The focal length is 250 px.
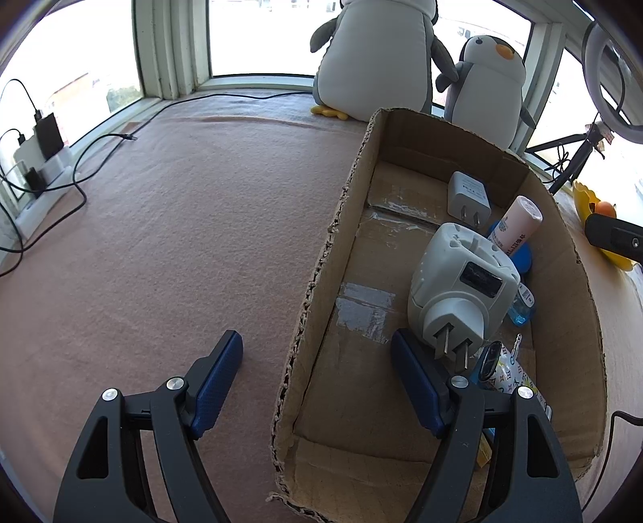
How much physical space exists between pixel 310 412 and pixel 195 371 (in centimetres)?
5.6

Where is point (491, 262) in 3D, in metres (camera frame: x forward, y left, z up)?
(0.108, -0.093, 0.003)

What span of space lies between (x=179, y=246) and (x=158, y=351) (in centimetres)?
7.6

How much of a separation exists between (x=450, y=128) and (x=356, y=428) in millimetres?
246

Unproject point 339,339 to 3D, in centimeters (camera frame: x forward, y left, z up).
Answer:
(12.4, -1.2, -3.7)

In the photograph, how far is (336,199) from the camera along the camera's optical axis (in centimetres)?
19.3

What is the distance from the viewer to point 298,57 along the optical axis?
35.8 centimetres

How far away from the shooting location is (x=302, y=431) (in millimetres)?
96

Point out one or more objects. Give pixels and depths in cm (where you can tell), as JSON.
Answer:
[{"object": "patterned packet", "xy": [514, 380], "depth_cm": 8.0}, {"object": "pink blanket", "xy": [168, 225], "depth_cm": 16.8}, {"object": "small clear bottle", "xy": [522, 305]}]

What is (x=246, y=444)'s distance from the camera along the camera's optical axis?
9.3cm

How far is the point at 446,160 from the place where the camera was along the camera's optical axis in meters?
0.20

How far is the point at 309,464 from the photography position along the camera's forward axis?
3.29 inches

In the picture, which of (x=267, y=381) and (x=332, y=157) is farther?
(x=332, y=157)

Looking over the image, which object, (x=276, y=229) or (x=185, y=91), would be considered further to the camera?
(x=185, y=91)

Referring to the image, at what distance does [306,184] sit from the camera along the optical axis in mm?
202

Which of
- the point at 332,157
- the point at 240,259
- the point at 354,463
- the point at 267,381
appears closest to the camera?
the point at 354,463

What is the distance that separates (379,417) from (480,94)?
0.40m

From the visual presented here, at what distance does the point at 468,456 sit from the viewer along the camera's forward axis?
0.132ft
